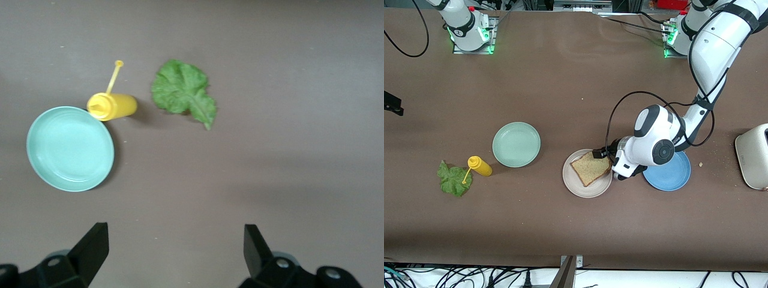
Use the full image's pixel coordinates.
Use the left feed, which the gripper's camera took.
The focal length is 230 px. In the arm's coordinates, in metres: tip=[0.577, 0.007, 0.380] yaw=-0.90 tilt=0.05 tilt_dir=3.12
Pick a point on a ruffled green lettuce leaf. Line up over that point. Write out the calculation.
Ruffled green lettuce leaf: at (183, 93)
Spot straight below the gripper: (192, 145)
Offset right in the image ≈ -0.017 m
Offset up in the image ≈ 0.118 m
Image right, in the arm's axes = (cos(yaw), sin(yaw)) = (cos(-0.90), sin(-0.90)) = (0.622, -0.783)
Image up, in the arm's axes = (-sin(yaw), cos(yaw)) = (0.783, 0.622)
Move = offset right × image right + offset up × image up = -0.017 × (0.622, -0.783) + 0.118 × (0.783, 0.622) = (0.082, 0.087) m
Goal = tip + move = (0.577, 0.007) + (0.082, 0.087) = (0.659, 0.094) m
Distance to move = √(0.082² + 0.087²) = 0.120 m
Lined up already (within 0.02 m)? 0.120 ≥ 0.02, so no
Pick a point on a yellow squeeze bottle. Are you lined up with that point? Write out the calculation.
Yellow squeeze bottle: at (114, 105)
Spot straight below the gripper: (192, 145)
Offset right in the image ≈ -0.128 m
Offset up in the image ≈ 0.093 m
Image right, in the arm's axes = (cos(yaw), sin(yaw)) = (cos(-0.90), sin(-0.90)) = (0.622, -0.783)
Image up, in the arm's axes = (-sin(yaw), cos(yaw)) = (0.783, 0.622)
Move = offset right × image right + offset up × image up = -0.128 × (0.622, -0.783) + 0.093 × (0.783, 0.622) = (-0.007, 0.158) m
Goal = tip + move = (0.577, 0.007) + (-0.007, 0.158) = (0.570, 0.165) m
Distance to move = √((-0.007)² + 0.158²) = 0.158 m
Lined up (within 0.02 m)? 0.158 ≥ 0.02, so no
